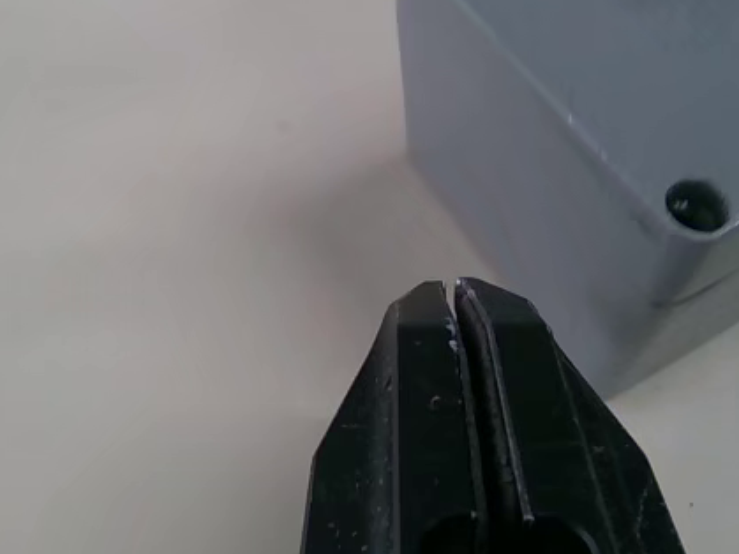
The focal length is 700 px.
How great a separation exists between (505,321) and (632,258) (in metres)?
0.03

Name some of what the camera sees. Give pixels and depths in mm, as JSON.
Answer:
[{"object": "lid", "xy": [701, 22], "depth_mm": 101}]

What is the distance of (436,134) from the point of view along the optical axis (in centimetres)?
13.9

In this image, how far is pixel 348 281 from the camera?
0.15m

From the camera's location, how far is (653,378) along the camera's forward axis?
131mm

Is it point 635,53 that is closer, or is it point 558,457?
point 558,457

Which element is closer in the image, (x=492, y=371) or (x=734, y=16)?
(x=492, y=371)

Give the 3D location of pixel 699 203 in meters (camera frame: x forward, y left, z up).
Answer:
(0.086, -0.041, 0.009)

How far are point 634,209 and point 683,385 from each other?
0.06 metres

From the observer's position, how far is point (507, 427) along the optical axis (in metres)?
0.06

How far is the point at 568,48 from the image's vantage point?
0.327ft

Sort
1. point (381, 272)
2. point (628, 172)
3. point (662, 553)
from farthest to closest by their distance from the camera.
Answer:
point (381, 272) > point (628, 172) > point (662, 553)

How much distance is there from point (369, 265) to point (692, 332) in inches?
2.53

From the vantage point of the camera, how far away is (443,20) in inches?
4.43

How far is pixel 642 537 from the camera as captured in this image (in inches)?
2.30

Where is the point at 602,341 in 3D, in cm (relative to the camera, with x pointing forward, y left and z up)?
(11.5, -3.9, -1.1)

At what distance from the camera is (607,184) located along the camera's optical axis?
0.09 metres
